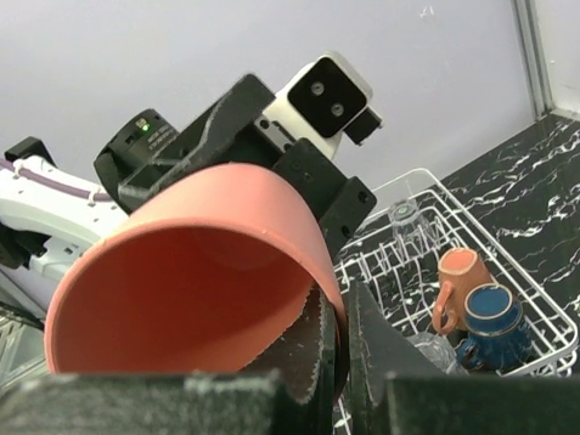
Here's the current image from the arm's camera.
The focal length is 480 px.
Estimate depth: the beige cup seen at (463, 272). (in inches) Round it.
about 21in

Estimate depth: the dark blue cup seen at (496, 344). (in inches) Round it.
about 19in

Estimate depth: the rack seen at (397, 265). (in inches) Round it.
about 30in

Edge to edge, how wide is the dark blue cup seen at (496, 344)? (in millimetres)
about 66mm

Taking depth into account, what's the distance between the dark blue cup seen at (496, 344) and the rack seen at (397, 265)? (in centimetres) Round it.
about 28cm

